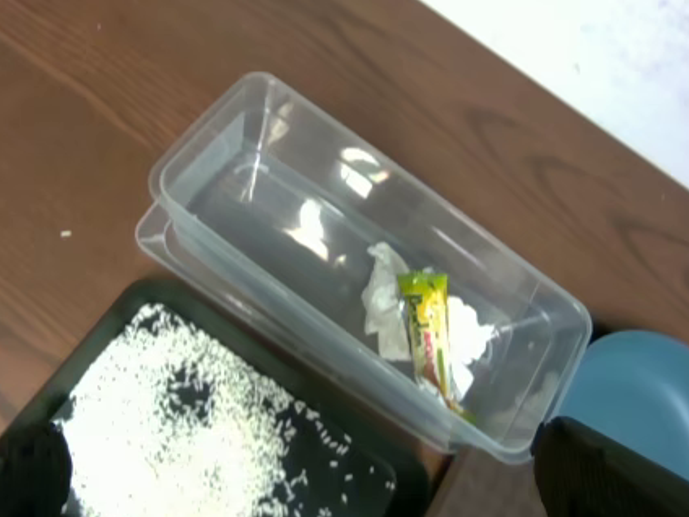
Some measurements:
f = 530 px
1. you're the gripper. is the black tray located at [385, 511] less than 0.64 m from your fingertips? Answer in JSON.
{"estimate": true}
